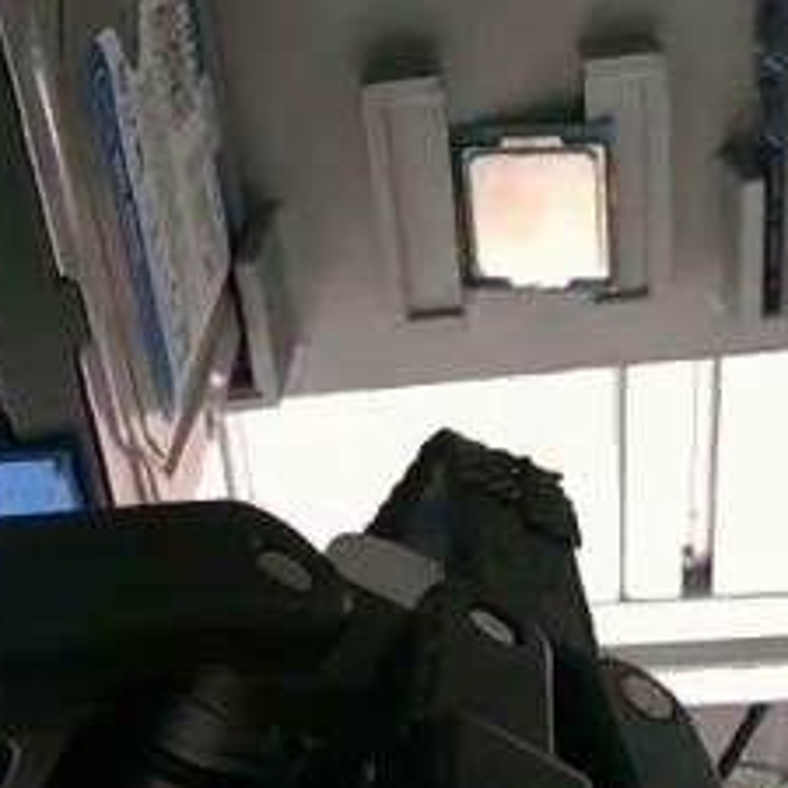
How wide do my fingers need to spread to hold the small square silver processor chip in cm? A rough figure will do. 3
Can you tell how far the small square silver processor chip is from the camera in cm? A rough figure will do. 31
